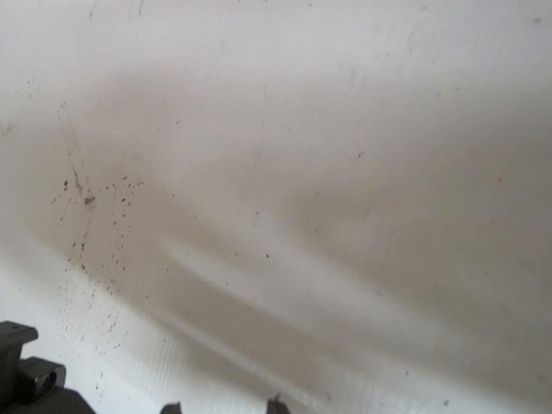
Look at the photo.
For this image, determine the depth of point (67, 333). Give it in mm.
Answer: 238 mm
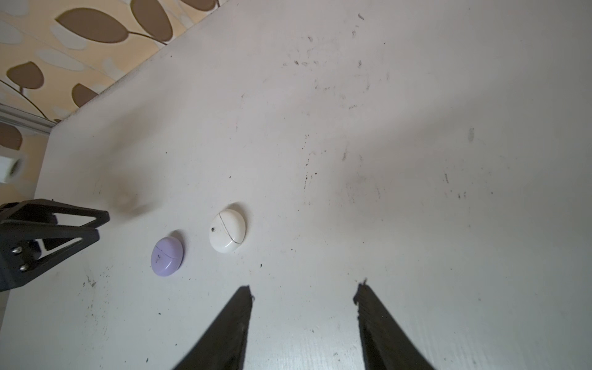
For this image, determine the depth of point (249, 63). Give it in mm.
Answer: 337 mm
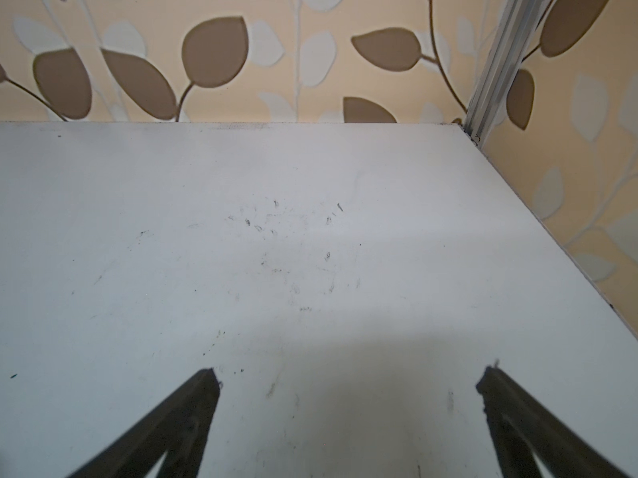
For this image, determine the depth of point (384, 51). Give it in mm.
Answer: 395 mm
